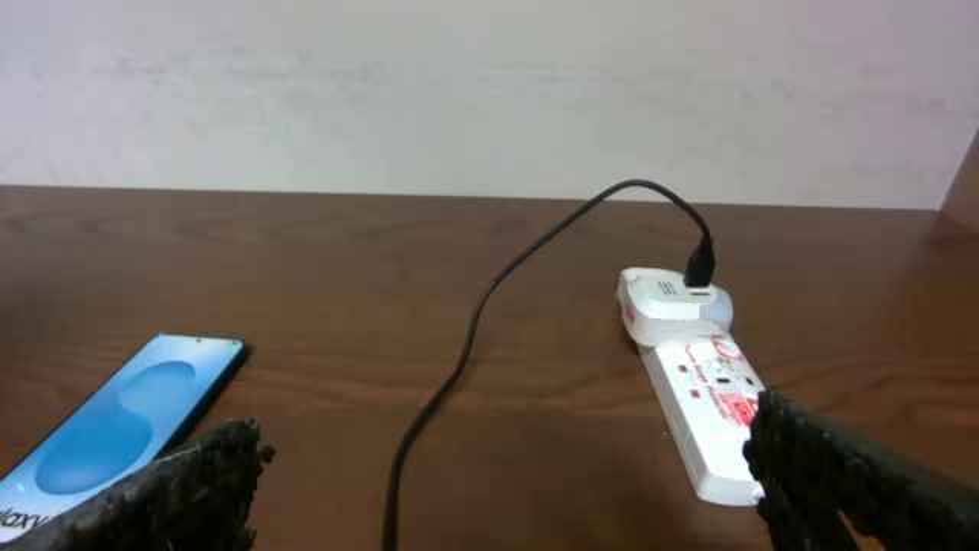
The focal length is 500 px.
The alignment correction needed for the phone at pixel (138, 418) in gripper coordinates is 21.1 centimetres left and 13.2 centimetres down.
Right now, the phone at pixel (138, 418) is 29.6 centimetres from the gripper tips.
